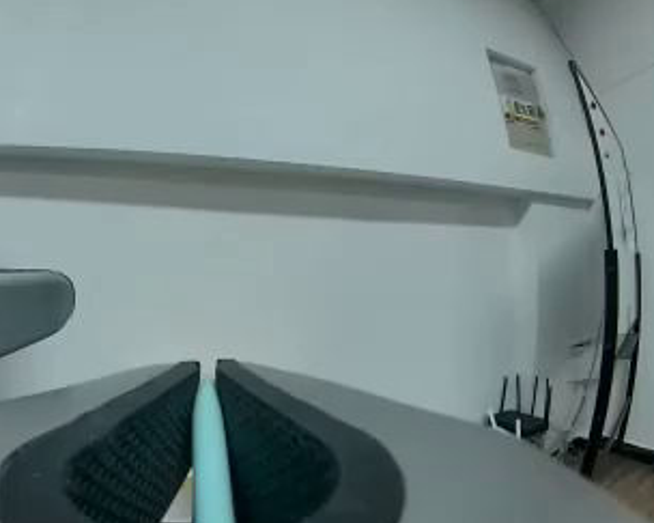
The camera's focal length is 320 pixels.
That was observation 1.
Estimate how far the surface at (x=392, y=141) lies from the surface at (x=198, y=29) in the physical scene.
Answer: 86.2 centimeters
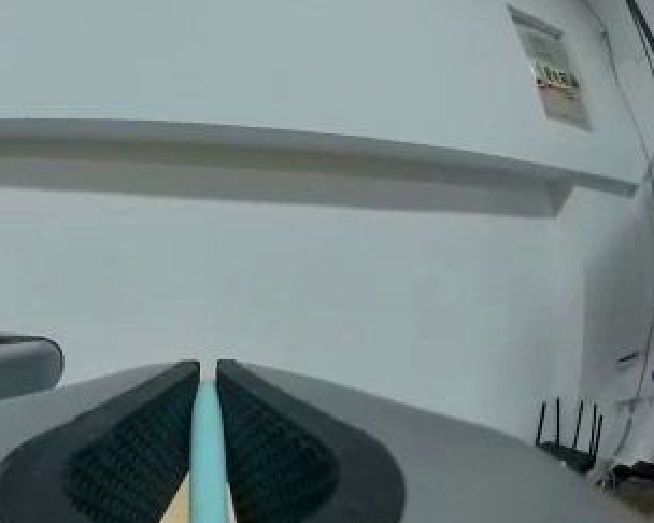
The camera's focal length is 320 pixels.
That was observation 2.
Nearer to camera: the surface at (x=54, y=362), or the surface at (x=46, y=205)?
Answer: The surface at (x=54, y=362)
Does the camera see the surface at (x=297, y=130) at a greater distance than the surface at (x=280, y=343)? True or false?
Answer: False
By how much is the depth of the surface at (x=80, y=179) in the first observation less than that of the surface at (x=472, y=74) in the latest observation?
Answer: 16.8 centimeters
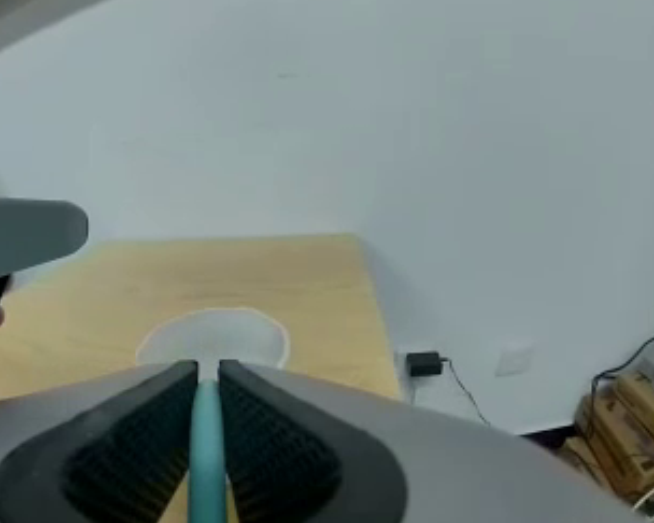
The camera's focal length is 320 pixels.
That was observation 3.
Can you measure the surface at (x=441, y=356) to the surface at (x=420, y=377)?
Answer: 7.2 centimeters
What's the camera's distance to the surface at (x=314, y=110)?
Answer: 59.7 centimeters
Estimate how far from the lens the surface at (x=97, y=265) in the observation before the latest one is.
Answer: 73.3 centimeters
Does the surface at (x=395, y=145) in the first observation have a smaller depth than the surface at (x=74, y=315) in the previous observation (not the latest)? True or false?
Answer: False
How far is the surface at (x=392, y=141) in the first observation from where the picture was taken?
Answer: 126.2 centimeters
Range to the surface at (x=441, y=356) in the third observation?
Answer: 83.2 centimeters
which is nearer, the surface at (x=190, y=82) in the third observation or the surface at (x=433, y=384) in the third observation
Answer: The surface at (x=190, y=82) in the third observation
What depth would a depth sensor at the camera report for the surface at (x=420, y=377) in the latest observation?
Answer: 82.9 centimeters
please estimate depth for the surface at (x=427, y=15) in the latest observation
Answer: 53.7 centimeters
